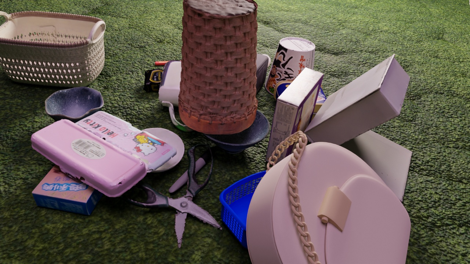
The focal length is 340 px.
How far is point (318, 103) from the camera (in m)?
0.747
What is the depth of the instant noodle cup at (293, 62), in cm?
84.1
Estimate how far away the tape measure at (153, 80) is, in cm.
82.0
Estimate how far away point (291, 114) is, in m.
0.624
